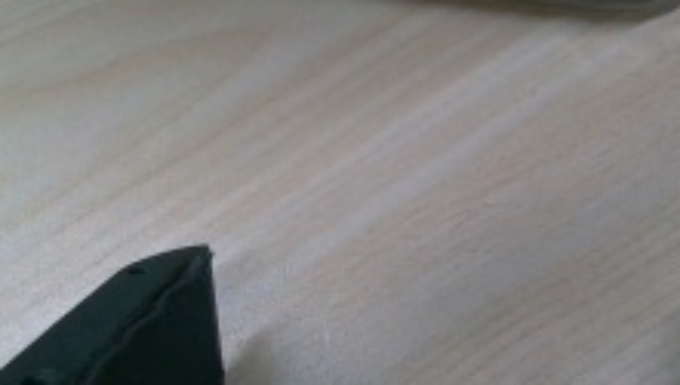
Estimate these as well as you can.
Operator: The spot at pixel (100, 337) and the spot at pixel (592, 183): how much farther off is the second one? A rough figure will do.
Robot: approx. 0.05 m
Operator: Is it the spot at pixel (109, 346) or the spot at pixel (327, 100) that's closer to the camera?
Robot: the spot at pixel (109, 346)
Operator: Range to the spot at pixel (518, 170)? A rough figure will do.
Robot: approx. 0.12 m
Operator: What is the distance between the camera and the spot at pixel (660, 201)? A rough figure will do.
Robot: approx. 0.11 m
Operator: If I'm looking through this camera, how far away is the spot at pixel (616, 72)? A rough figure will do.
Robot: approx. 0.13 m
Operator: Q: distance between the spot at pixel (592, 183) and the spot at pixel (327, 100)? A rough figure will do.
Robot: approx. 0.05 m
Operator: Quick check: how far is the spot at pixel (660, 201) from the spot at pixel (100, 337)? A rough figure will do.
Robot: approx. 0.09 m
